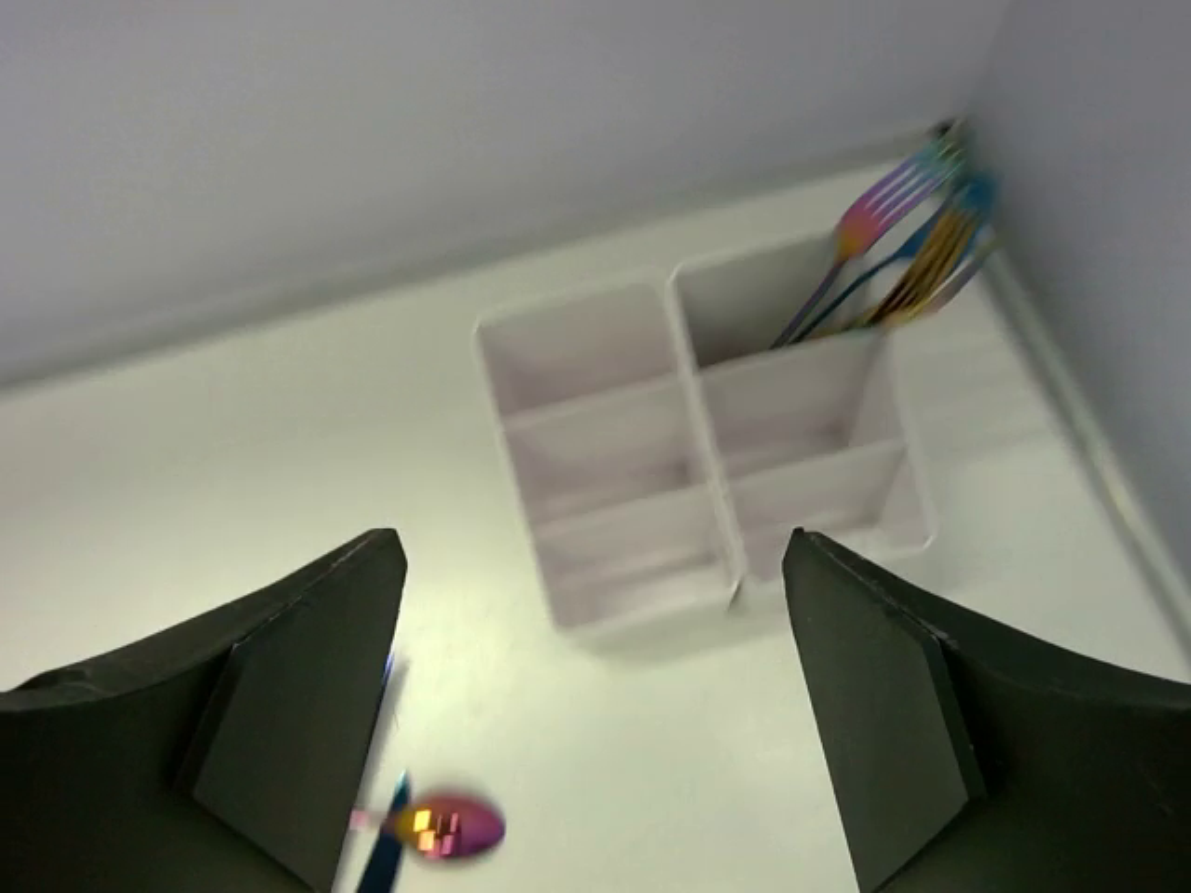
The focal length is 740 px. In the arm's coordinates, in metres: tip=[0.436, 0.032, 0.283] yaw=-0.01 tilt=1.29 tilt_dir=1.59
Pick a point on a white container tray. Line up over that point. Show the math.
White container tray: pixel (672, 445)
Going straight down, the gripper lands at: (656, 695)
Offset right in the image ≈ 0.016 m
Offset up in the image ≈ 0.128 m
Image right, in the arm's axes = (cos(yaw), sin(yaw)) = (cos(-0.01), sin(-0.01)) = (1.000, -0.010)
Image up, in the arm's axes = (-sin(yaw), cos(yaw)) = (0.010, 1.000)
Move = offset right × image right + offset up × image up = 0.016 × (1.000, -0.010) + 0.128 × (0.010, 1.000) = (0.017, 0.128) m
Target = tip + move = (0.436, 0.032) + (0.017, 0.128) = (0.453, 0.160) m
Distance to move = √(0.017² + 0.128²) = 0.129 m
Lined up before the move (within 0.02 m)? 0.129 ≥ 0.02, so no
